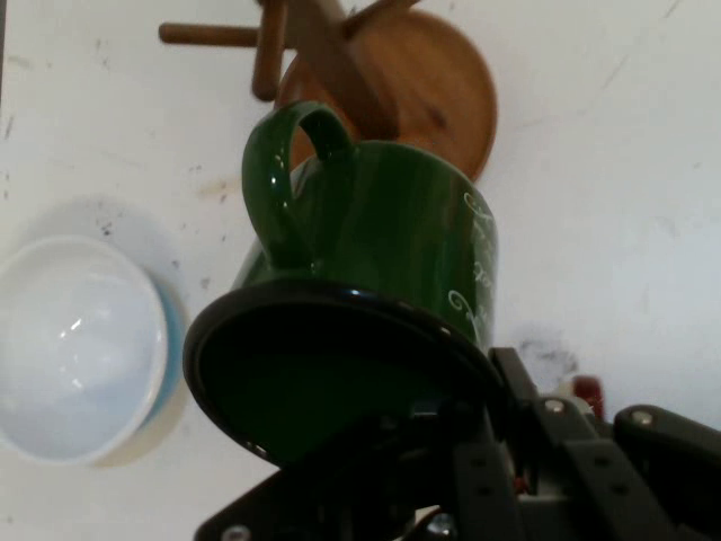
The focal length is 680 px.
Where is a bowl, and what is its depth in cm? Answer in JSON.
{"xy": [78, 349], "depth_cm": 48.2}
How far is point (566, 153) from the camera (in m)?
0.422
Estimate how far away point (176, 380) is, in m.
0.475
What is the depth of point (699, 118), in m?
0.403
